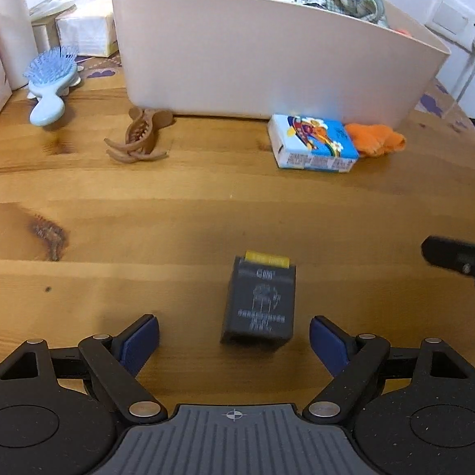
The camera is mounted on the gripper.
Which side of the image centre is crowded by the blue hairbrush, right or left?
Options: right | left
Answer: left
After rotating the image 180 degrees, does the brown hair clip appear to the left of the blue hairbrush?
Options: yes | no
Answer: yes
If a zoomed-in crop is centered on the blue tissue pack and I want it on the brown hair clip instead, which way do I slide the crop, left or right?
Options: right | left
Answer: left
